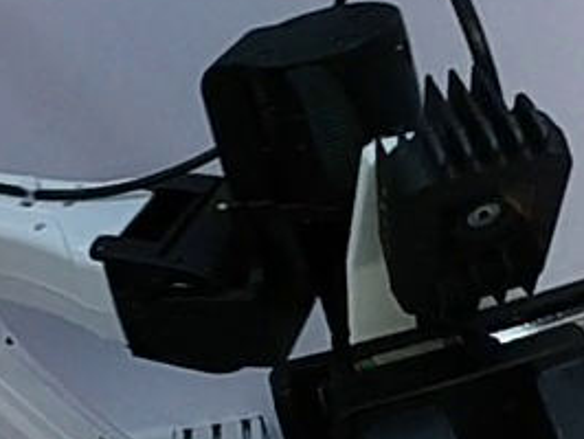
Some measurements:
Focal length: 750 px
**Question:** Does the spot at column 170, row 60 lie farther from the camera than the spot at column 154, row 431?
**Answer:** nope

**Question:** Give me the direct distance from the spot at column 1, row 257 to the spot at column 170, row 60. [centimetres]
**Answer:** 25.3 cm

**Question:** Report the point-to-point distance between the spot at column 517, row 246 and the spot at column 576, row 356. [centimetres]
**Answer:** 4.3 cm

**Question:** I want the one farther from the camera, the spot at column 576, row 356 or the spot at column 517, row 246.
**Answer:** the spot at column 576, row 356

**Question:** How far is the spot at column 53, row 295 from me, looking through this camera (centimetres)?
**Answer:** 32.3 cm

**Question:** Work out how far the spot at column 7, row 391 is from the camera's viewpoint. [centimetres]
**Answer:** 42.9 cm

**Question:** How far does the spot at column 154, row 431 sit from the spot at column 7, row 391 (centimetres)?
**Answer:** 33.0 cm

**Question:** How far back from the lens is the spot at column 1, row 257 (centimetres)?
**Answer:** 33.2 cm

